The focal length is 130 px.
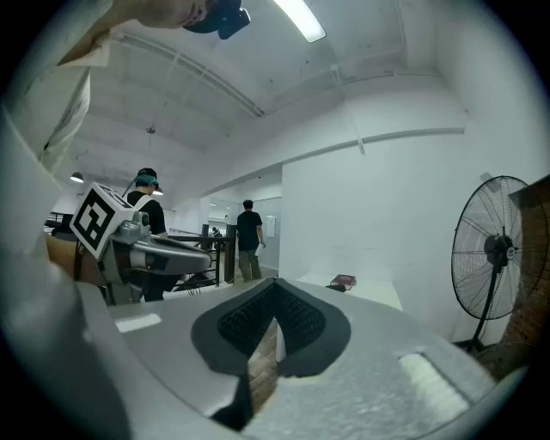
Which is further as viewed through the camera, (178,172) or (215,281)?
(178,172)

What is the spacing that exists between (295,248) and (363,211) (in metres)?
0.788

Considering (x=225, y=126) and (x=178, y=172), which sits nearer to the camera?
(x=225, y=126)

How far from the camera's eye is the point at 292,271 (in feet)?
4.588

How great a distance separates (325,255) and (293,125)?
1693 mm

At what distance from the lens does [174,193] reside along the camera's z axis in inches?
171.86

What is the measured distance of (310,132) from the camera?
1.396 metres

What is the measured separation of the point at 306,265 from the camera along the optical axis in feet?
4.305

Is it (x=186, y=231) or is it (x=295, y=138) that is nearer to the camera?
(x=295, y=138)

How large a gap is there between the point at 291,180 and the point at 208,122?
242.4 cm

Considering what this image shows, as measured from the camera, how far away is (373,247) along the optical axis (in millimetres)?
956

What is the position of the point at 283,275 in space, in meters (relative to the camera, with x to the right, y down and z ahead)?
(0.085, 0.681, 1.464)

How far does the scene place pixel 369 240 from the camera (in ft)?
3.221

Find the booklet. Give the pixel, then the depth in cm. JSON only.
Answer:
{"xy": [344, 280], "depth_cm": 87.3}

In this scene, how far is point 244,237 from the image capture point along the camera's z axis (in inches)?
86.79

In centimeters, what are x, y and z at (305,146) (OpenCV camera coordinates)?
(35.3, -85.3, 142.3)

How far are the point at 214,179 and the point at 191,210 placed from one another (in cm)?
229.0

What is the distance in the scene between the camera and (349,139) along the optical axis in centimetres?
111.4
